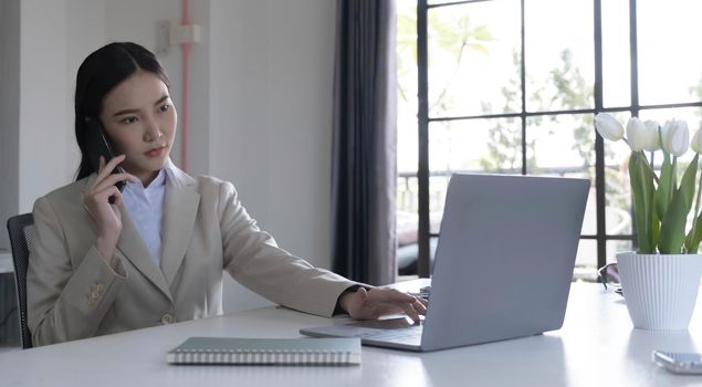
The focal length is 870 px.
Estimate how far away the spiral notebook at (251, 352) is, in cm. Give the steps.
Edge pixels: (168, 352), (361, 352)
Actual span ~ 23.3 cm
Span in pixels = 361 - 168 = 193 px
Depth = focal length * actual span / span in pixels = 870 * 23.3 / 193 = 105.0 cm
